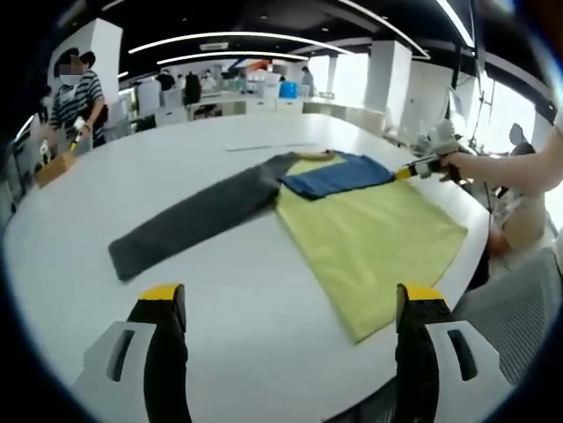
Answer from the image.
**Question:** Give me the range from the camera to the blue sleeve @ (338, 173). Report lengths in millimetres. Tell me briefly.
**Answer:** Estimated at 390 millimeters.

**Question:** If you measured from the camera, would the brown collar @ (319, 156) or the garment @ (352, 219) be closer? Tell me briefly.
**Answer:** The garment is nearer.

**Question:** Does the camera see the dark grey sleeve @ (193, 216) from a shorter distance than the white table @ (176, 176)? True or false?
**Answer:** True.

**Question:** Give me the range from the camera to the spot at pixel (165, 160). Report lengths in millimetres. Tell me briefly.
**Answer:** Roughly 424 millimeters.

**Question:** The spot at pixel (249, 220) and the spot at pixel (349, 162): which of them is farther from the lens? Tell me briefly.
**Answer:** It would be the spot at pixel (349, 162).

**Question:** Find out if the spot at pixel (142, 246) is farther than 300 millimeters from the camera
True or false?
**Answer:** False.

